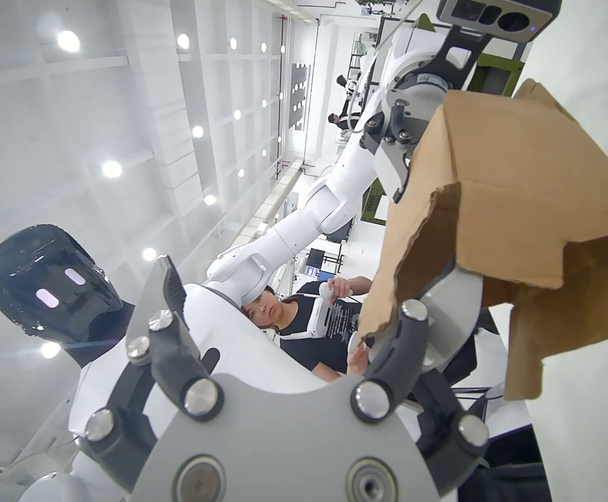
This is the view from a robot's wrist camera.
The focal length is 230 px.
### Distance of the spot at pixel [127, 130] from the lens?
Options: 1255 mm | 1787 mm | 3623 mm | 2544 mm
3623 mm

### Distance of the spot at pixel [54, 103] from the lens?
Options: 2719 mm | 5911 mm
2719 mm

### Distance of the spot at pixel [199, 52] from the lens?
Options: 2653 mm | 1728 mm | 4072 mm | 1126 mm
4072 mm

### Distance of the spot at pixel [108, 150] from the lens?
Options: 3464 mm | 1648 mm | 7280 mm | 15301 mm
3464 mm

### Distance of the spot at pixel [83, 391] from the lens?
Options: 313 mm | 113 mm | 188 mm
313 mm

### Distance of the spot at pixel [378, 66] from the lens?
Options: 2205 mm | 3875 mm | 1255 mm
1255 mm

